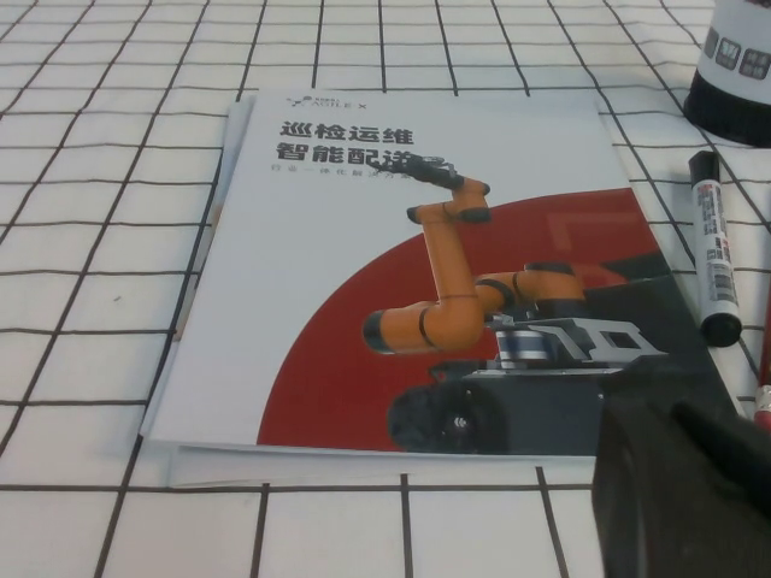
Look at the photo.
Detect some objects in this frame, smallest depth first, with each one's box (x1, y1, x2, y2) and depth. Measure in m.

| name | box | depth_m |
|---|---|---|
| red marker | [754, 290, 771, 432] | 0.278 |
| black and white marker | [689, 151, 742, 347] | 0.300 |
| black and white cylinder | [684, 0, 771, 148] | 0.429 |

